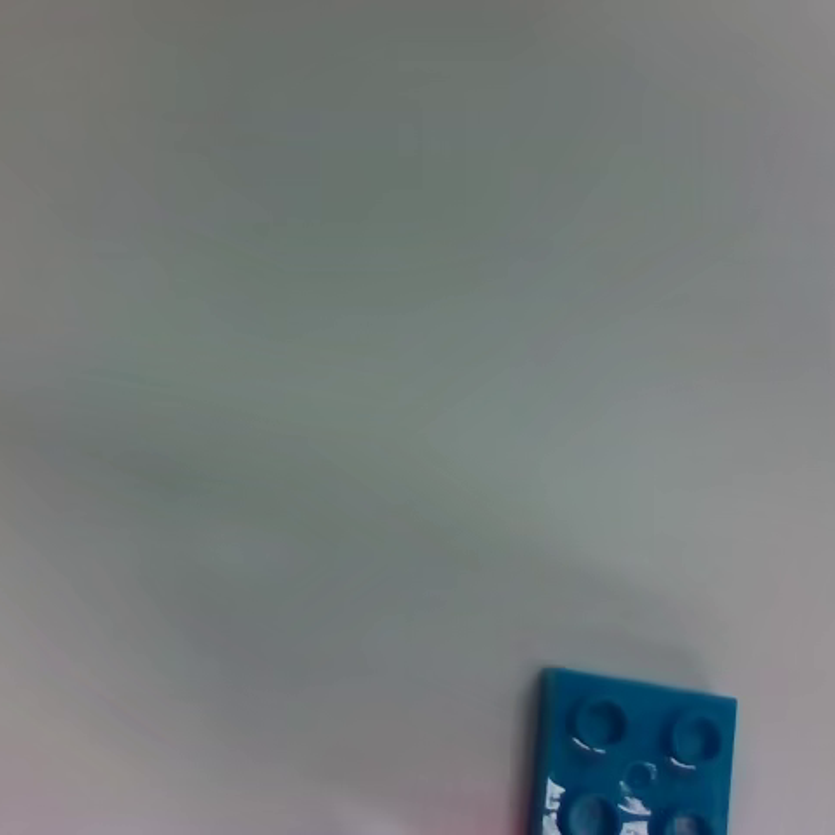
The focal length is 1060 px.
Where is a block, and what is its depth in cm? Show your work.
Pixel: (635, 757)
Edges: (534, 750), (731, 765)
Size in pixels = sqrt((731 - 534)**2 + (765 - 750)**2) = 198 px
Actual size ~ 3.3 cm
Depth = focal length * actual size / size in pixels = 1060 * 3.3 / 198 = 17.7 cm
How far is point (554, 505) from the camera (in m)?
0.199
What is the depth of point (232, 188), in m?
0.212
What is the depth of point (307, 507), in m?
0.198
